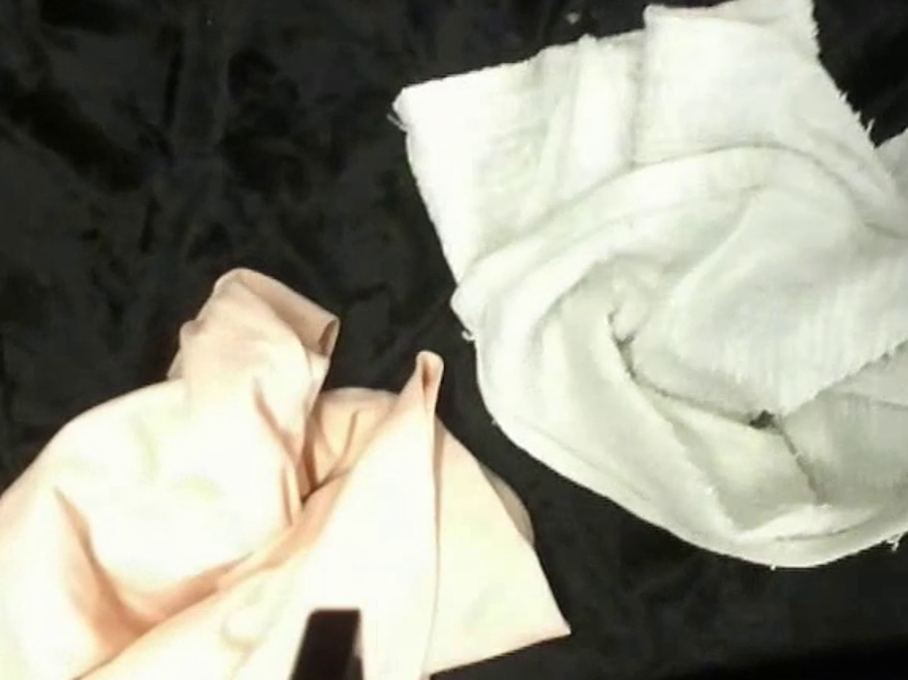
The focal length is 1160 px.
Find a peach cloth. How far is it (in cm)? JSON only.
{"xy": [202, 549], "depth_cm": 39.9}
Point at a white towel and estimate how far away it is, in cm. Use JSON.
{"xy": [752, 313], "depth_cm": 35.5}
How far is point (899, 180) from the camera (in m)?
0.38
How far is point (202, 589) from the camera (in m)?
0.41
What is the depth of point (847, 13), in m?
0.38
